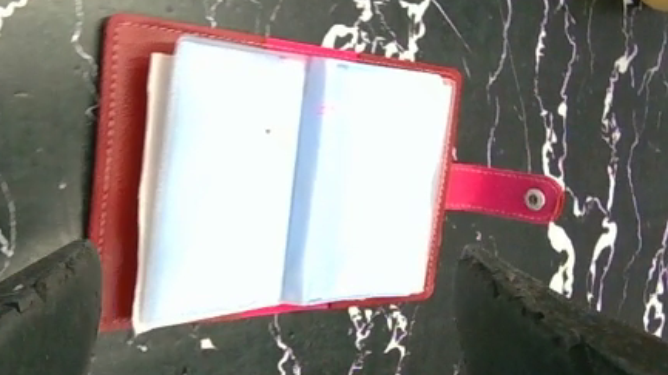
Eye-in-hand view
Which side of the image centre is crowded by the red cover at <491, 190>, left or right?
=> Right.
Should a rope on the red cover at <491, 190> be pulled rightwards to centre it in the frame?
=> No.
